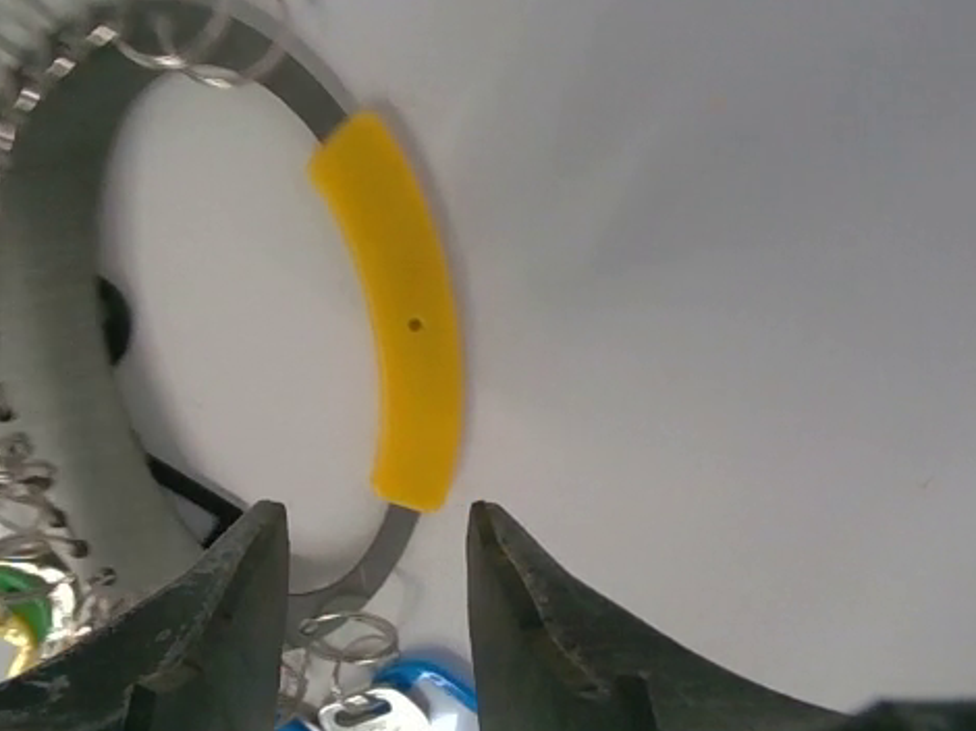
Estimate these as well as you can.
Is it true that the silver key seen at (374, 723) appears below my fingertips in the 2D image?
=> Yes
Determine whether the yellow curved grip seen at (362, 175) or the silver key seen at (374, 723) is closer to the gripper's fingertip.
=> The yellow curved grip
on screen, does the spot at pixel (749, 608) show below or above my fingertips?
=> Below
